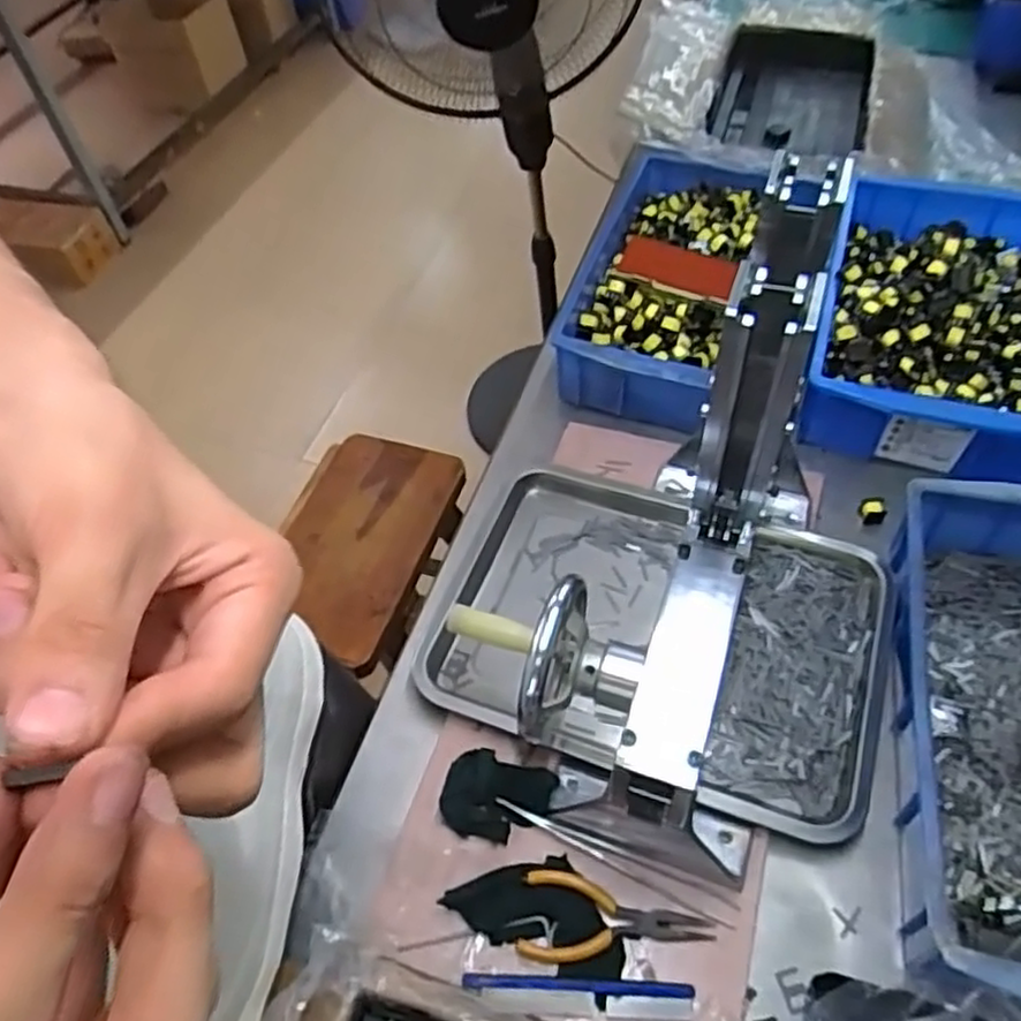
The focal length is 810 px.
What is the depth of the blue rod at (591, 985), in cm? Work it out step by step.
Opposite edges: (461, 981), (694, 992)
Physical span parallel to the image plane: about 14.6 cm
Span in pixels = sqrt((694 - 461)^2 + (992 - 981)^2) = 233 px
Depth = focal length * physical span / span in pixels = 810 * 14.6 / 233 = 50.8 cm
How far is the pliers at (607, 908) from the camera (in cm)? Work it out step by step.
Opposite edges: (515, 947), (715, 935)
Physical span parallel to the image plane: about 13.1 cm
Span in pixels = sqrt((715 - 515)^2 + (947 - 935)^2) = 200 px
Depth = focal length * physical span / span in pixels = 810 * 13.1 / 200 = 53.1 cm
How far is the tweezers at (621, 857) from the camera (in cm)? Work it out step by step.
Opposite edges: (496, 802), (737, 903)
Physical span parallel to the image plane: about 18.2 cm
Span in pixels = sqrt((737 - 496)^2 + (903 - 802)^2) = 261 px
Depth = focal length * physical span / span in pixels = 810 * 18.2 / 261 = 56.5 cm
